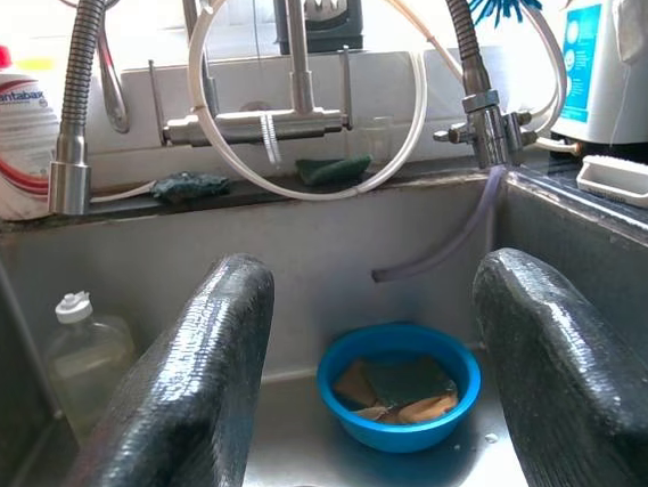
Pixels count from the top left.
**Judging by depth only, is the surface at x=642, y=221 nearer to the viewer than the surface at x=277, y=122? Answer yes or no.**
Yes.

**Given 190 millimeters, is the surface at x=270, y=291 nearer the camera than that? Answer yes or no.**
Yes.

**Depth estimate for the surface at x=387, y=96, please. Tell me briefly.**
The distance from the camera to the surface at x=387, y=96 is 488 millimeters.

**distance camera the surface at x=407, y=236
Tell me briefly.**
The surface at x=407, y=236 sits 500 millimeters from the camera.

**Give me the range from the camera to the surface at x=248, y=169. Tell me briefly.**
Relative to the camera, the surface at x=248, y=169 sits at a depth of 438 millimeters.

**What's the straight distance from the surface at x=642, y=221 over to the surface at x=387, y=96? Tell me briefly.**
distance from the surface at x=642, y=221 to the surface at x=387, y=96 is roughly 279 millimeters

